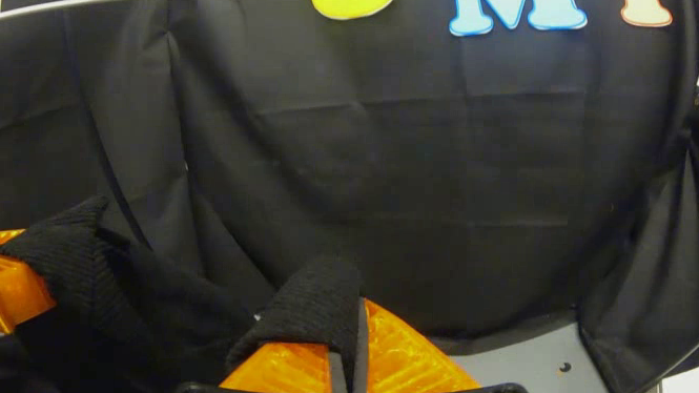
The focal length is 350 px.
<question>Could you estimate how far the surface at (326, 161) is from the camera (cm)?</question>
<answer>About 88.7 cm</answer>
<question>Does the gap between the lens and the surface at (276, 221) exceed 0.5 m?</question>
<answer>Yep</answer>
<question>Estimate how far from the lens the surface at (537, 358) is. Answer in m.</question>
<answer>About 0.907 m</answer>
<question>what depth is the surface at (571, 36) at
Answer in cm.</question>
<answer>About 58.9 cm</answer>
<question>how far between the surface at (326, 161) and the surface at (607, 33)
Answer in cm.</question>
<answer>About 84.0 cm</answer>
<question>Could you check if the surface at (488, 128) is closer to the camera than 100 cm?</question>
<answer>Yep</answer>
